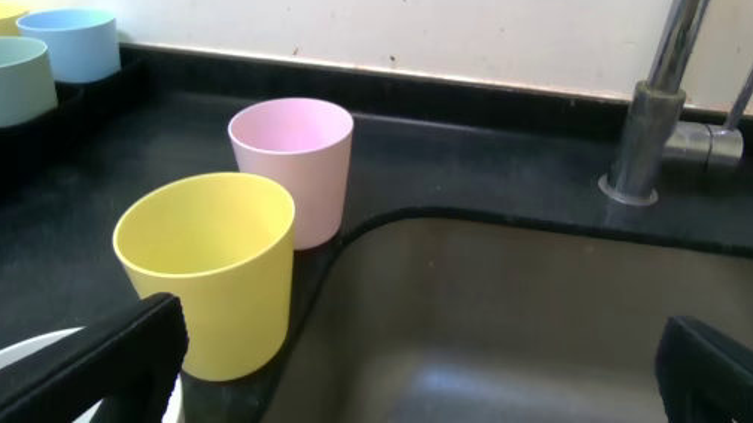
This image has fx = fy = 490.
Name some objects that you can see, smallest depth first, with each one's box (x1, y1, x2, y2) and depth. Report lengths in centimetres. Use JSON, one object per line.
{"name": "yellow cup", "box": [113, 173, 295, 381], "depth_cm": 26.3}
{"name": "pink cup", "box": [228, 98, 353, 249], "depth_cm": 33.6}
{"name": "blue cup", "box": [16, 9, 121, 83], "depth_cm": 42.9}

